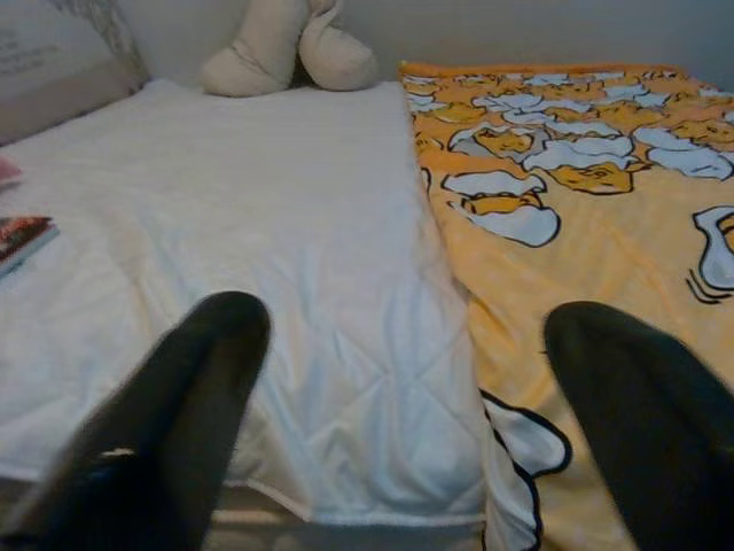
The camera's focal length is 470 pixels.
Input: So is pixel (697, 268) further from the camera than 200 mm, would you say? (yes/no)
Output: yes
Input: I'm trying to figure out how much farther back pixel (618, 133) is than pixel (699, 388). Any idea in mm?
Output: Estimated 776 mm.
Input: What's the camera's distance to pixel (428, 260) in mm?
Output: Pixel (428, 260) sits about 510 mm away.
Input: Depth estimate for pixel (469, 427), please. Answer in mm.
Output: 362 mm.
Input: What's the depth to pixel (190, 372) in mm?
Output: 69 mm, roughly.
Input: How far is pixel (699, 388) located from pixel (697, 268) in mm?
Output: approx 464 mm
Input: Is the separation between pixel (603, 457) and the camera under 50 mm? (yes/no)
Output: no
